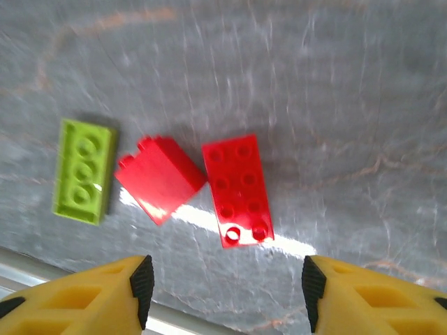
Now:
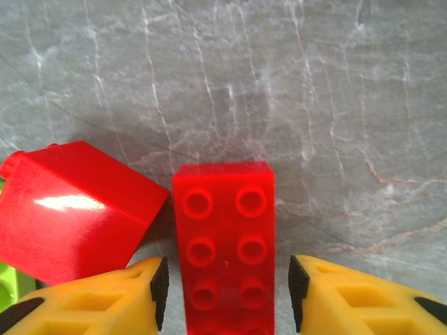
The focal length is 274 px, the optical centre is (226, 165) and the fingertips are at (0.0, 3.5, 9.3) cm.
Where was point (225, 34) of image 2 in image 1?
[227, 50]
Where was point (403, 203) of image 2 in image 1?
[332, 157]
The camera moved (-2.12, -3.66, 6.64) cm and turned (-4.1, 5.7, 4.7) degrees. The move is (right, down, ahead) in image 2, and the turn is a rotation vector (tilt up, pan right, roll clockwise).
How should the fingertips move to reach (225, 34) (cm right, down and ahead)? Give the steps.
In image 1: (227, 50)
Lens distortion: small
With the camera's turn undone = (227, 50) rotated by (4.1, -5.7, -4.7) degrees = (189, 27)
Parallax in x = 189 - 225 = -36 px
Pixels from centre = 189 - 226 = -37 px
Depth = (focal length * move right - pixels from centre * move ahead) / parallax = (274 * (-2.12) - (-37) * 6.64) / (-36) = (-580.88 - (-245.68)) / (-36) = -335.2 / (-36) = 9.3 cm
Right of the camera = (x - centre x) * depth / focal length = (225 - 226) * 9.3 / 274 = 0.0 cm
Down from the camera = (y - centre y) * depth / focal length = (34 - 165) * 9.3 / 274 = -4.4 cm
Offset = (right, down, depth) - fingertips = (0.0, -4.4, 9.3) - (0.0, 3.5, 9.3) = (0.0, -7.9, 0.0) cm
Is that point where the fingertips would close? no
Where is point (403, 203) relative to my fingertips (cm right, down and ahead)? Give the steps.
In image 1: (332, 157)
Lens distortion: small
With the camera's turn undone = (332, 157) rotated by (4.1, -5.7, -4.7) degrees = (300, 131)
Parallax in x = 300 - 403 = -103 px
Pixels from centre = 300 - 226 = 74 px
Depth = (focal length * move right - pixels from centre * move ahead) / parallax = (274 * (-2.12) - 74 * 6.64) / (-103) = (-580.88 - 491.36) / (-103) = -1072.24 / (-103) = 10.4 cm
Right of the camera = (x - centre x) * depth / focal length = (403 - 226) * 10.4 / 274 = 6.7 cm
Down from the camera = (y - centre y) * depth / focal length = (203 - 165) * 10.4 / 274 = 1.4 cm
Offset = (right, down, depth) - fingertips = (6.7, 1.4, 10.4) - (0.0, 3.5, 9.3) = (6.7, -2.1, 1.1) cm
Is that point where the fingertips would close? no
